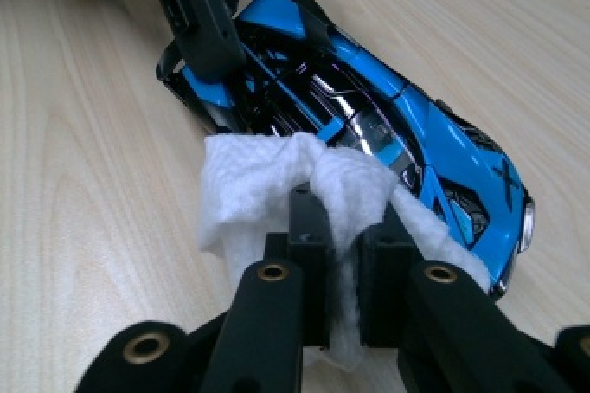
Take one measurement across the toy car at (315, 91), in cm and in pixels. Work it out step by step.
True span ≈ 15.3 cm
Edge pixels: (162, 1), (532, 218)
Apparent span = sqrt((532 - 162)^2 + (218 - 1)^2) = 429 px
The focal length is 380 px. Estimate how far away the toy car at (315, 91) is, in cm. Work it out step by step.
Distance = focal length * true span / apparent span = 380 * 15.3 / 429 = 13.6 cm
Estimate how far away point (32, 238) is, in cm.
13.5
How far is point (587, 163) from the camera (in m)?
0.18
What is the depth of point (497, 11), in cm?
26.0
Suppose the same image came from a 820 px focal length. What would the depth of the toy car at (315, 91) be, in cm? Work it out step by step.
Distance = focal length * true span / apparent span = 820 * 15.3 / 429 = 29.2 cm
